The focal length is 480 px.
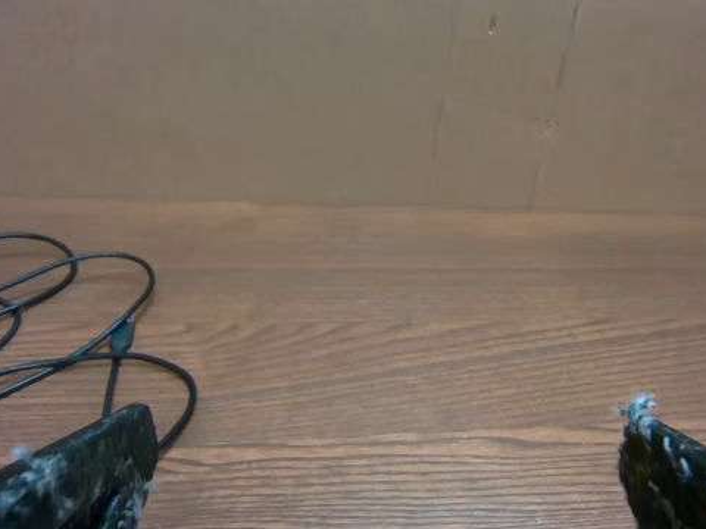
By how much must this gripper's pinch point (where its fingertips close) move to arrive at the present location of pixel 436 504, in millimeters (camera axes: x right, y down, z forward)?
(39, 101, 169)

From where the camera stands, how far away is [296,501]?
26.5cm

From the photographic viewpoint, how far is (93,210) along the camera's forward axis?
1.893 feet

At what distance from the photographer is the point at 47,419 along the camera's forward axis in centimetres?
31.0

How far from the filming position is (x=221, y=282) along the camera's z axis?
454mm

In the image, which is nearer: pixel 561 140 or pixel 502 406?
pixel 502 406

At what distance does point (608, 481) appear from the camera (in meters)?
0.277

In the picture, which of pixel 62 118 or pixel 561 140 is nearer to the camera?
pixel 62 118

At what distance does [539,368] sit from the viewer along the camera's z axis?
1.196 feet

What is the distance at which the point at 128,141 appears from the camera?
0.572 meters

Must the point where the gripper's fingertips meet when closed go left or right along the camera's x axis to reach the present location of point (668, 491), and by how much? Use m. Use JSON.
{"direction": "right", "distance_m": 0.045}

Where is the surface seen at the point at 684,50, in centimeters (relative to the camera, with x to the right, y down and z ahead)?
(41.1, -26.6, 55.3)

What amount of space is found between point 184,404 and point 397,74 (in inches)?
16.49

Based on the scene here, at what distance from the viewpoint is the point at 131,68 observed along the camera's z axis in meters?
0.534

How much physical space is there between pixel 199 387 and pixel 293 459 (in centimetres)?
9.2

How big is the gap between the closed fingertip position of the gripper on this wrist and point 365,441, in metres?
0.220

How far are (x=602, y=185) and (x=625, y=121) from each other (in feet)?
0.294

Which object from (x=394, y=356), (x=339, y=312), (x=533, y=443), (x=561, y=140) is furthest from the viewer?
(x=561, y=140)

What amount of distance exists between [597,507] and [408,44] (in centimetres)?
48.2

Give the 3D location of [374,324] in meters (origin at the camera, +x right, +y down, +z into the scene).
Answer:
(0.019, 0.051, 0.407)

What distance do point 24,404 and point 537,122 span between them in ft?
1.912

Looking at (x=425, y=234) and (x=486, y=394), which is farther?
(x=425, y=234)

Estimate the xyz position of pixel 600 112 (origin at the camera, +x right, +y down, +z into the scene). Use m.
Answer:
(0.318, -0.195, 0.585)

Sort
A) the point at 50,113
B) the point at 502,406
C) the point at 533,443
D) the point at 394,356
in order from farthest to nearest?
the point at 50,113 → the point at 394,356 → the point at 502,406 → the point at 533,443

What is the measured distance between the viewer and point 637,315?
1.418 feet

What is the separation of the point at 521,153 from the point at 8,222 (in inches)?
23.56

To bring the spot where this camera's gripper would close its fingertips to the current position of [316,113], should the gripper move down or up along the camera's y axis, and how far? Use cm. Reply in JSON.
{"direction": "up", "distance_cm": 21.1}
